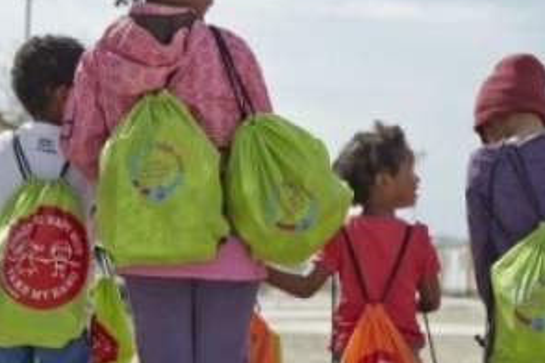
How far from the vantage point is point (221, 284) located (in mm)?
4054

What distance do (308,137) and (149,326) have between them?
25.4 inches

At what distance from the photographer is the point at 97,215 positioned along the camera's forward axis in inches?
158

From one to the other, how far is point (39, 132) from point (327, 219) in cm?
96

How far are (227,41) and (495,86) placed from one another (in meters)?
0.77

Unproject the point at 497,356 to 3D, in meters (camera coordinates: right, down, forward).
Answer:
(0.59, 0.46, 4.00)

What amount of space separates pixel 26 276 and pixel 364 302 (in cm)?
95

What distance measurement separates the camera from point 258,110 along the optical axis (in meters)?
4.09

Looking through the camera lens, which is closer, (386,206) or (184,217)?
(184,217)

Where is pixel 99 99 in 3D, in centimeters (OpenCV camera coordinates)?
(-45, -21, 411)

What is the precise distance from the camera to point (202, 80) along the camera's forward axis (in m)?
4.06

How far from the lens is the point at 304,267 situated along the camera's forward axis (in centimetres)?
451

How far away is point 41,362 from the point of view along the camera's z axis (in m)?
4.30

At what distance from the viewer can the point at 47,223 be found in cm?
422

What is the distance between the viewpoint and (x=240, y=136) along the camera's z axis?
3.98 metres

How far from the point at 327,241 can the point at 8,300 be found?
2.87ft

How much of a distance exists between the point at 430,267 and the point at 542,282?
2.03 feet

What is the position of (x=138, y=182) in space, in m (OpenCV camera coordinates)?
(-0.33, 0.00, 3.86)

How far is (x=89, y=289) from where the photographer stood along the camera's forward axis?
4341mm
